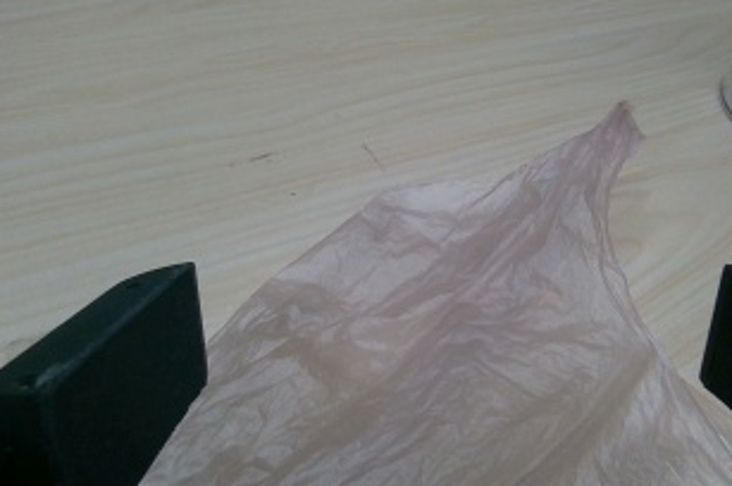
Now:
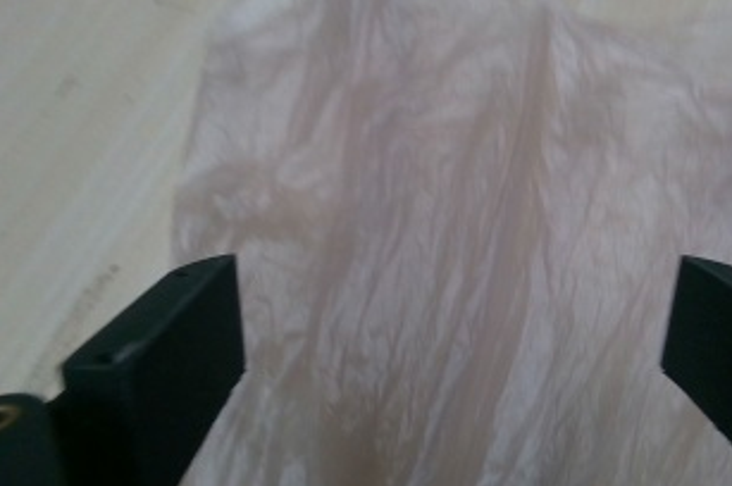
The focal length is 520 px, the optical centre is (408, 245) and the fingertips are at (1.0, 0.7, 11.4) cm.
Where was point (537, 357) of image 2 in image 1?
out of view
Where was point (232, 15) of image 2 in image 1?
[408, 190]
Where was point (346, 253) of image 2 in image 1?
[357, 428]
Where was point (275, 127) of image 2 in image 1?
[378, 287]
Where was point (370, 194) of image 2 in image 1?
[412, 394]
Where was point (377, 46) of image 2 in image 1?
[498, 285]
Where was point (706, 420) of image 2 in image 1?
out of view
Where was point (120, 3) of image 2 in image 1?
[340, 132]
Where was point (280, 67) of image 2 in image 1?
[415, 248]
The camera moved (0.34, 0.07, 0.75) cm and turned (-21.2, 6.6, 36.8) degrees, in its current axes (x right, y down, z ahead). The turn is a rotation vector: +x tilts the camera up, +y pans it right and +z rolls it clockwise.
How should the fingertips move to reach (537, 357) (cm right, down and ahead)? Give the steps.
Match in image 1: out of view, so can't triangulate
Depth ~ 13.7 cm
Right of the camera = (x - centre x) * depth / focal length = (537 - 408) * 13.7 / 520 = 3.4 cm
Down from the camera = (y - centre y) * depth / focal length = (357 - 245) * 13.7 / 520 = 3.0 cm
From the fingertips = (right, down, depth) - fingertips = (3.4, 3.0, 13.7) - (1.0, 0.7, 11.4) = (2.4, 2.3, 2.3) cm
Between the fingers? no
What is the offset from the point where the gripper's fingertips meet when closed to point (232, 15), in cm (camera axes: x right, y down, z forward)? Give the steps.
Match in image 1: (408, 190)
Lens distortion: small, but there's too little parallax to triangulate reliably
Depth ~ 18.9 cm
Right of the camera = (x - centre x) * depth / focal length = (232 - 408) * 18.9 / 520 = -6.4 cm
Down from the camera = (y - centre y) * depth / focal length = (15 - 245) * 18.9 / 520 = -8.4 cm
From the fingertips = (right, down, depth) - fingertips = (-6.4, -8.4, 18.9) - (1.0, 0.7, 11.4) = (-7.4, -9.1, 7.5) cm
Between the fingers? no
